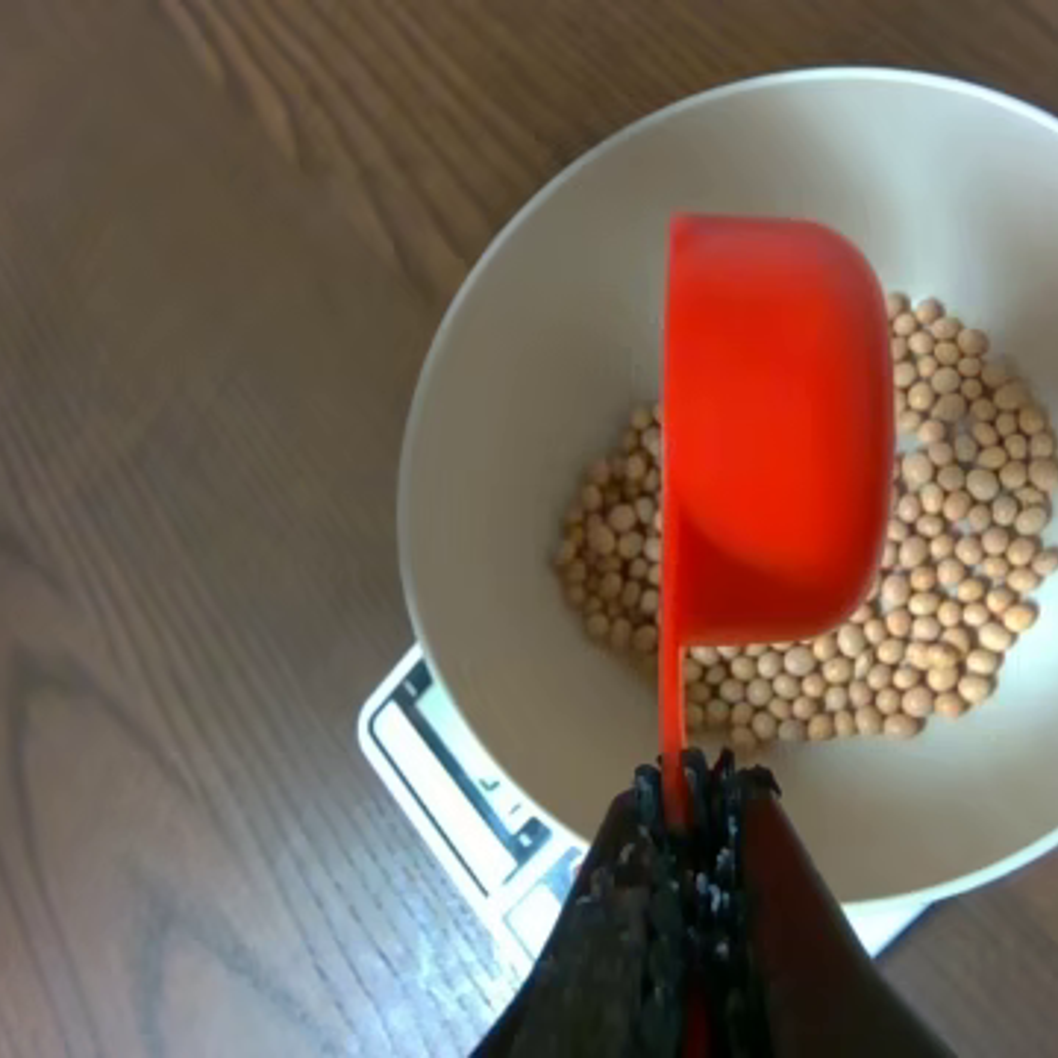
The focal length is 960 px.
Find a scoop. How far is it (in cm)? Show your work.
Position in the image: (777, 354)
Endpoints: (666, 521), (884, 524)
Size in pixels = sqrt((884 - 666)^2 + (524 - 521)^2) = 218 px
Physical size: about 2.8 cm
Distance = focal length * physical size / size in pixels = 960 * 2.8 / 218 = 12.3 cm
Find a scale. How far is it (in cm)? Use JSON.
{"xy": [509, 856], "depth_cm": 27.6}
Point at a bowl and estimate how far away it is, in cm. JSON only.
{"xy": [1000, 218], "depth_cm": 20.4}
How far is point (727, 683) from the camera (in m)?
0.239
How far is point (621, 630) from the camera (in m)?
0.244
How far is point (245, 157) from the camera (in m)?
0.385
